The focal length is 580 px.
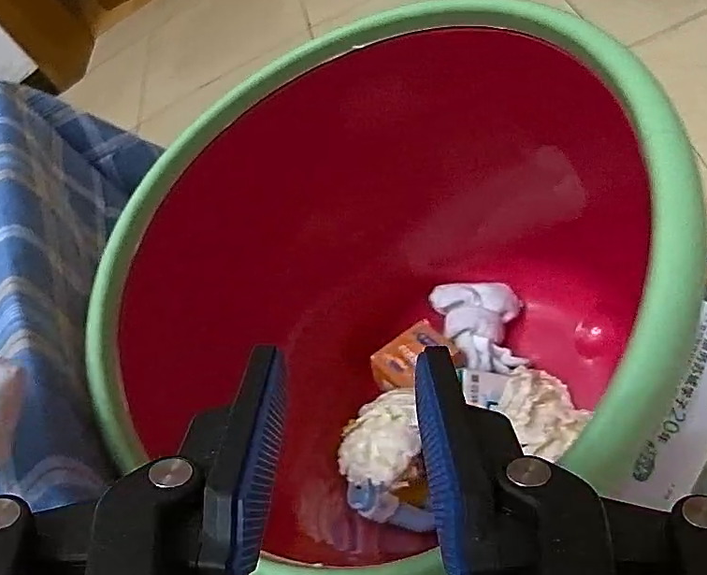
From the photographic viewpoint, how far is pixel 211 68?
132.3 cm

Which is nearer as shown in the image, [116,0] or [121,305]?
[121,305]

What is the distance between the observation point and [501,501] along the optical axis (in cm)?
8.0

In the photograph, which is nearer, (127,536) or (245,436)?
(127,536)

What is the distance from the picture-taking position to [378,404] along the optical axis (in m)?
0.338

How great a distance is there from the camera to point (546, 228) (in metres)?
0.348

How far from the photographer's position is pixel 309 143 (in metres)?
0.299

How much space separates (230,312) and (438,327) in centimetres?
16.1

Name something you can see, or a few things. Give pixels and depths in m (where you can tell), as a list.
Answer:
- orange wrapper (401, 354)
- bin (677, 228): 0.131 m

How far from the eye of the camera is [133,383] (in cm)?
23.9

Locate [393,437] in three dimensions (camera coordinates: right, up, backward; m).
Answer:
(0.022, -0.084, -0.318)

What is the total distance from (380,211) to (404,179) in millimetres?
30

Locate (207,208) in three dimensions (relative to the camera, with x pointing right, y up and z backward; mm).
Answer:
(-75, 39, -289)

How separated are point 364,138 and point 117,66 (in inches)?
63.34

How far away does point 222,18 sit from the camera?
1.440 m

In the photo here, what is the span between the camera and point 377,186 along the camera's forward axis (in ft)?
1.088

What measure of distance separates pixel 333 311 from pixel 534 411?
5.75 inches

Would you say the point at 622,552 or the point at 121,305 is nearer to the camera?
the point at 622,552
